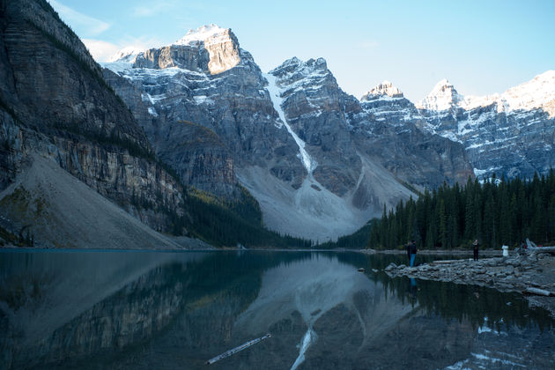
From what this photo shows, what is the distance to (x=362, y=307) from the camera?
1981 cm

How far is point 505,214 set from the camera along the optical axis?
75062 mm

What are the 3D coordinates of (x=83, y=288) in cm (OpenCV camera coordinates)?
(-1030, 549, 2373)

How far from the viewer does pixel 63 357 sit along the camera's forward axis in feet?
36.1

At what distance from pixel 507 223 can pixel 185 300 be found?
68371 millimetres

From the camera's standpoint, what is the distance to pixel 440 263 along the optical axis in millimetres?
41031

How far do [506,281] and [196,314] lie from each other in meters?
20.5

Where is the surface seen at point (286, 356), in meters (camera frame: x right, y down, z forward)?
(0.25, 4.57, 11.94)

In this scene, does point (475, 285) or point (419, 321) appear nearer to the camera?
point (419, 321)

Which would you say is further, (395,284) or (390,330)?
(395,284)

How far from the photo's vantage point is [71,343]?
12.3 metres

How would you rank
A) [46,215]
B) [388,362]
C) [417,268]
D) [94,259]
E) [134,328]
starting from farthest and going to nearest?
[46,215], [94,259], [417,268], [134,328], [388,362]

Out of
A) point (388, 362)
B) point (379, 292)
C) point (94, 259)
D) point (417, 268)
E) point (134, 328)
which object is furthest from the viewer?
point (94, 259)

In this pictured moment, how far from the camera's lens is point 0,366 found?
995cm

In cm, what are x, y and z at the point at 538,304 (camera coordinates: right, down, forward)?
(1160, 530, 1988)

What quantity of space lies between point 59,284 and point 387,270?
28.1 meters

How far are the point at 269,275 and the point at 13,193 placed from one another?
192 ft

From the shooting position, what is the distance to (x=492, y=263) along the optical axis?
35250mm

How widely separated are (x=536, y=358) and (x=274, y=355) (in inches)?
263

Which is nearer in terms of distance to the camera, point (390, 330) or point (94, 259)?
point (390, 330)

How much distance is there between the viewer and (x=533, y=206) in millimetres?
74188

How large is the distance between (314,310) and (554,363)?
9882mm

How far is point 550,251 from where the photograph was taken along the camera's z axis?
38.4m
